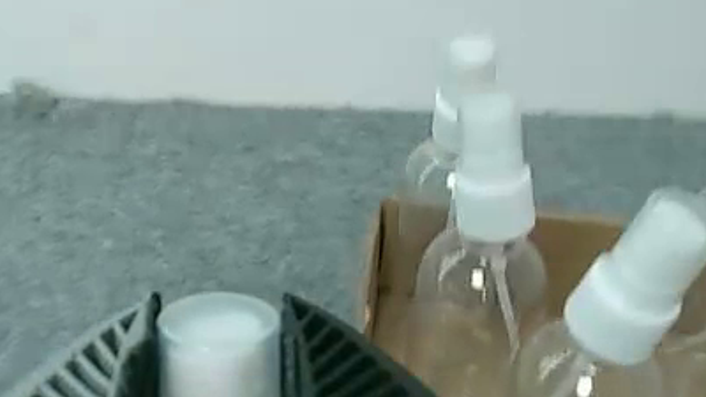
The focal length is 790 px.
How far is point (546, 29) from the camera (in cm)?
48.6
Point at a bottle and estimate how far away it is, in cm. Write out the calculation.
Position in the image: (480, 279)
Opposite edges: (428, 250), (544, 281)
Span in pixels = √((544 − 428)² + (281 − 250)²) = 120 px
Real span ≈ 4.2 cm
Depth = focal length × real span / span in pixels = 790 × 4.2 / 120 = 27.6 cm
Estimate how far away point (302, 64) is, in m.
0.524
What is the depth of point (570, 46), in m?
0.491
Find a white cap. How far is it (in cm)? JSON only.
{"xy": [676, 240], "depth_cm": 20.0}
